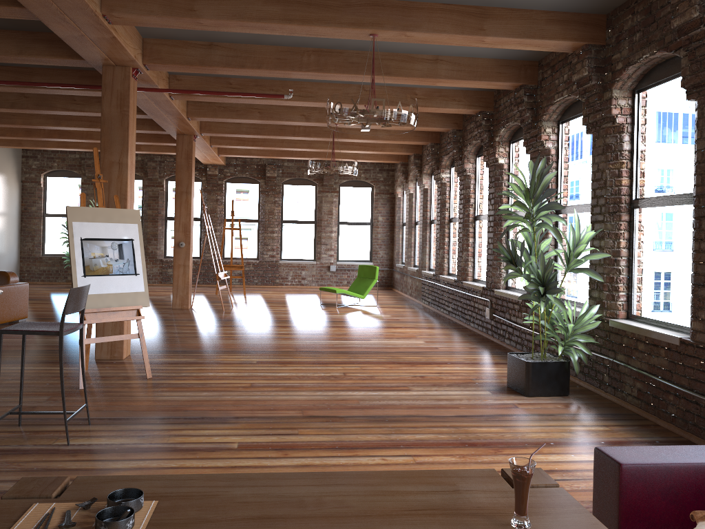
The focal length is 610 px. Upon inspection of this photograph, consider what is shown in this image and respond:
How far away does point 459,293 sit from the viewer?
9900mm

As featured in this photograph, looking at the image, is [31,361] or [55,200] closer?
[31,361]

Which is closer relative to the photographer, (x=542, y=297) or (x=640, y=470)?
(x=640, y=470)

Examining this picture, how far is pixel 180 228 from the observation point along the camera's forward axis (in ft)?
35.3

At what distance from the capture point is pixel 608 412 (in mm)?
4860

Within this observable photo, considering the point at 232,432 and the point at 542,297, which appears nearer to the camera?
the point at 232,432

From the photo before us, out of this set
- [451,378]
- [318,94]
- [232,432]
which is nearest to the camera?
[232,432]

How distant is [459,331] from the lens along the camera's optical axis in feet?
29.4

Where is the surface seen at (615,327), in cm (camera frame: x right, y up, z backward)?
(226, -78, -524)

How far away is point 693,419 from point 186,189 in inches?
342

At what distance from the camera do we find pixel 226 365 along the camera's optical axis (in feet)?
20.5

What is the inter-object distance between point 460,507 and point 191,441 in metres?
2.58

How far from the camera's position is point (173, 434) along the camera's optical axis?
4.07m

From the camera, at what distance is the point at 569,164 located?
21.7 feet

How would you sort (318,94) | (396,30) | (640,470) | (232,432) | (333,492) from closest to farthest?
(333,492) < (640,470) < (232,432) < (396,30) < (318,94)

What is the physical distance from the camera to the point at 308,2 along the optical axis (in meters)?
5.15

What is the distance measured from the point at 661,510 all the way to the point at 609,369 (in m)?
3.43

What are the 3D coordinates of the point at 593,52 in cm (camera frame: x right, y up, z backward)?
(215, 164, -544)

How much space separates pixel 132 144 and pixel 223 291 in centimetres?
802

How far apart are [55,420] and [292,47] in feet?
14.1

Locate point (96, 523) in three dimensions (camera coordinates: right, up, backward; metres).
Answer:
(-0.67, -0.75, -1.60)

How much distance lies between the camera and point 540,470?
2137 mm

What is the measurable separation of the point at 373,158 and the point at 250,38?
7.89 metres
